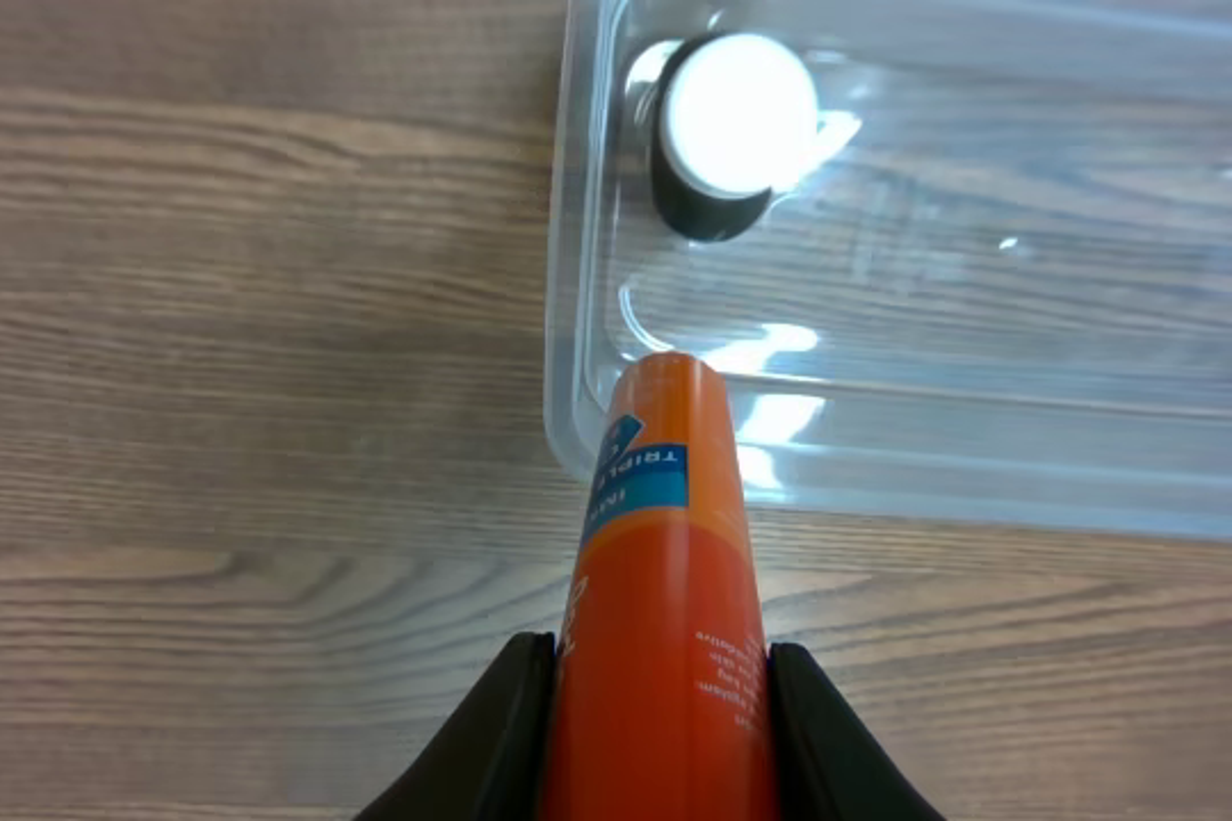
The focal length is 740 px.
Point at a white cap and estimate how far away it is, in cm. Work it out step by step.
Pixel: (740, 110)
Opposite edges: (662, 116), (817, 116)
Size in pixels = 817 - 662 = 155 px
True size ≈ 3.2 cm
Depth = focal length * true size / size in pixels = 740 * 3.2 / 155 = 15.3 cm
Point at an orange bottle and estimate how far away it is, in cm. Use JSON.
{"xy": [660, 753], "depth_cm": 7.0}
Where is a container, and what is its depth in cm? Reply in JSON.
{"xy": [1030, 322], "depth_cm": 27.9}
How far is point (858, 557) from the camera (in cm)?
30.2
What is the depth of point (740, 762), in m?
0.072
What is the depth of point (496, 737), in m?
0.067
